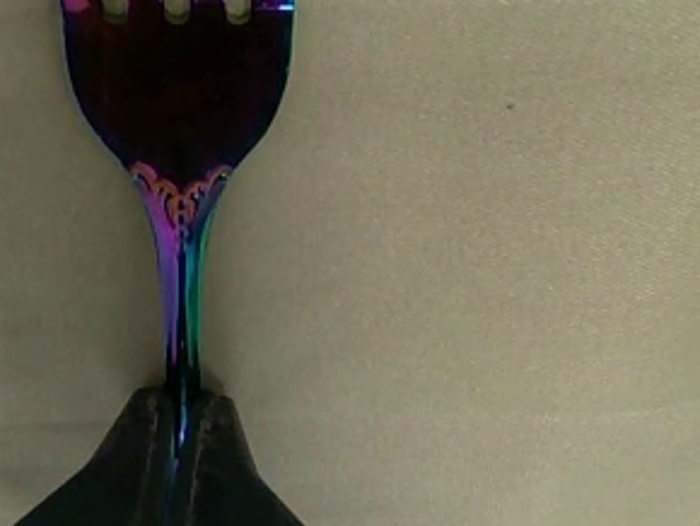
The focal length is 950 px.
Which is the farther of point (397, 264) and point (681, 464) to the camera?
point (681, 464)

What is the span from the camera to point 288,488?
16.3cm

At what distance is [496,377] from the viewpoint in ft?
0.509

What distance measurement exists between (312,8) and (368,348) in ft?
0.182

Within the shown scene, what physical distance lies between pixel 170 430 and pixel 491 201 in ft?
0.176

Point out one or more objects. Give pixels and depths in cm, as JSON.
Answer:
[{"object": "checked placemat", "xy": [505, 203], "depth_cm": 13.4}, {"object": "iridescent purple fork", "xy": [184, 59], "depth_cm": 10.7}]

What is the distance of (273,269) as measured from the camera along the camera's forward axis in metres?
0.134

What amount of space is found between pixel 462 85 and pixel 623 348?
0.058 metres

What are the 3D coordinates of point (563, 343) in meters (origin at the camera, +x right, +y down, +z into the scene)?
(0.033, 0.013, 0.153)

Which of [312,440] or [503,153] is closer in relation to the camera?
[503,153]

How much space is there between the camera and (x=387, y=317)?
0.143m

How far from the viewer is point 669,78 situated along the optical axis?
5.00 inches

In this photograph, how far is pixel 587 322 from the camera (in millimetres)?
151

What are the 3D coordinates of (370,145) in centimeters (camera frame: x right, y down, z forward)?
(0.2, -1.5, 12.5)

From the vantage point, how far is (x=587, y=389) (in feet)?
0.527

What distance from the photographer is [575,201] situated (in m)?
0.136

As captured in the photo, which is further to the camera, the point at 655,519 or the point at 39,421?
the point at 655,519

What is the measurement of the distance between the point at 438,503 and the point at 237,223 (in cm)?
7.3
